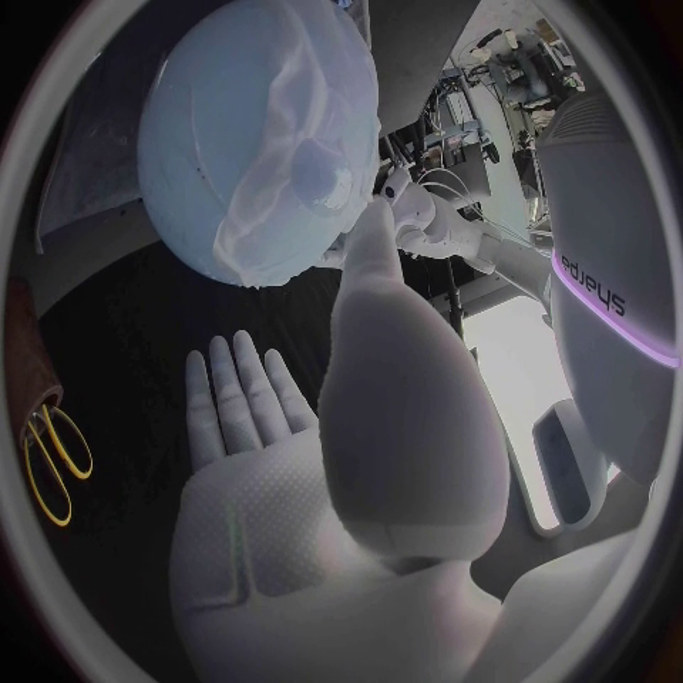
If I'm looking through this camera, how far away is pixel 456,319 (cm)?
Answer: 62.4
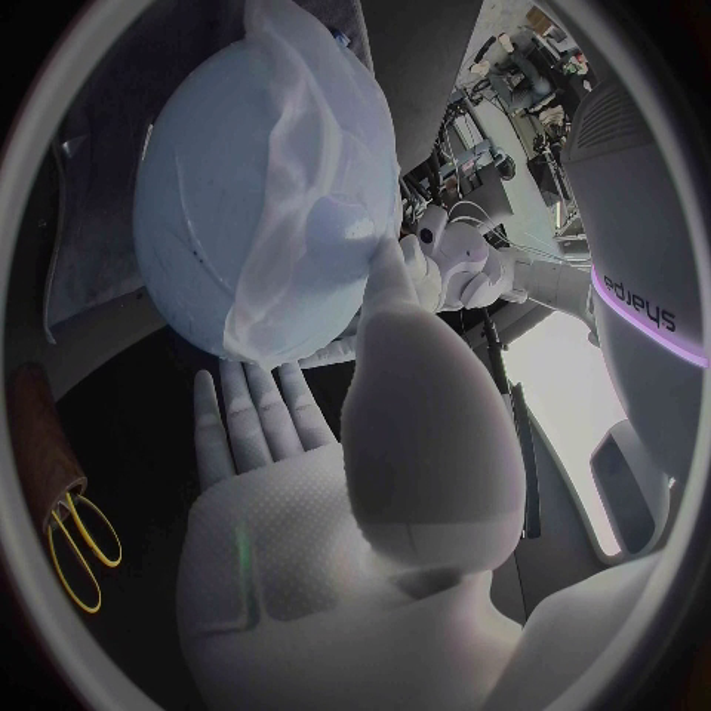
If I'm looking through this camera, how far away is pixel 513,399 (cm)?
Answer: 49.4
